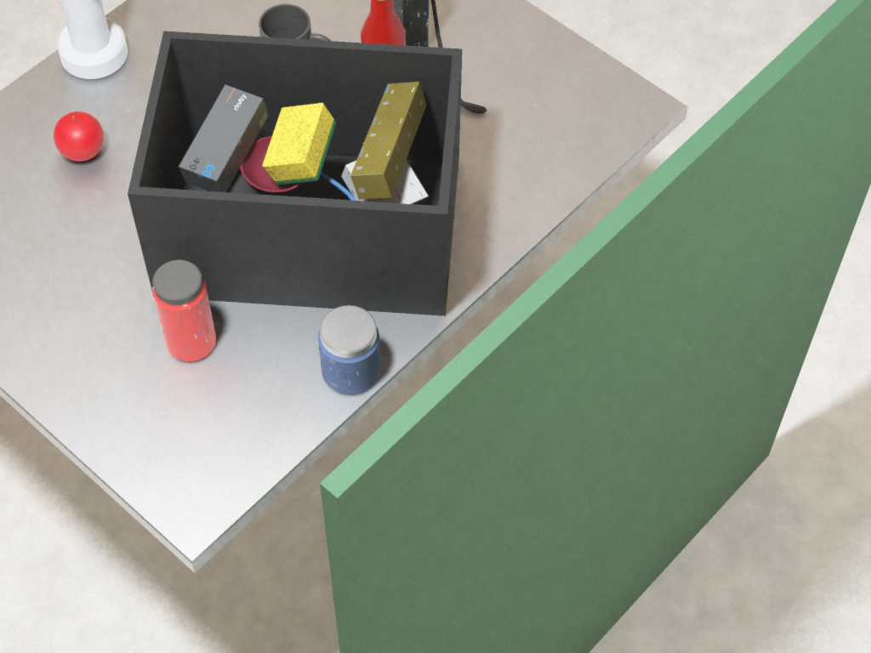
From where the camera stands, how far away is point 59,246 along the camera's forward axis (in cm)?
216.3

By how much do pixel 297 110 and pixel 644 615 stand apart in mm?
1069

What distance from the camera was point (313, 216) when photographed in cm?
194.4

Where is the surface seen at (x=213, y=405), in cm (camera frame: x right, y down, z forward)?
(-27.7, 9.8, 203.3)

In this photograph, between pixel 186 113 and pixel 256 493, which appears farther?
pixel 186 113

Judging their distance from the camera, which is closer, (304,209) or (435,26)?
(304,209)

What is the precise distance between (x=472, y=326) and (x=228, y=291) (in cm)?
89.3

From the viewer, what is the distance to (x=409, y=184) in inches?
80.47

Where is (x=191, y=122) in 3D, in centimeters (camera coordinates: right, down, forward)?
(-32.9, -27.6, 220.6)

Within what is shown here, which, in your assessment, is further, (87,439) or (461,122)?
(461,122)

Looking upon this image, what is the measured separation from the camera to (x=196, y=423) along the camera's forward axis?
2020 millimetres

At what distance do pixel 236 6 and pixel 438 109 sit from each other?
1.411 ft

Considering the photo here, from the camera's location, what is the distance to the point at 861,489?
2752 millimetres

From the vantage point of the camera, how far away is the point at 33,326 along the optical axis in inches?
82.47

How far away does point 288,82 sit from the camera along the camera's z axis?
6.965 ft

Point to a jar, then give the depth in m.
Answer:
(349, 349), 1.960 m

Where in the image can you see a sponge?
[299,144]

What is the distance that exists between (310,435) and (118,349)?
27.9cm

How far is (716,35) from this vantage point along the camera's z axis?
10.836 feet
